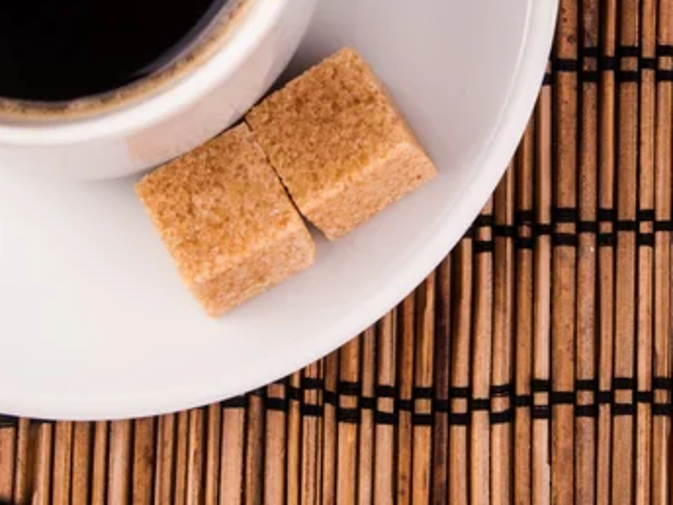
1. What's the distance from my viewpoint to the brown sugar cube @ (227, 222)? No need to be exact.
Around 13 in.
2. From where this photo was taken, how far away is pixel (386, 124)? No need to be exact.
Close to 13 in.
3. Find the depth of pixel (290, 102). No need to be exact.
Estimated at 13 in.
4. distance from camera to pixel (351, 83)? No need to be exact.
13 in or so.
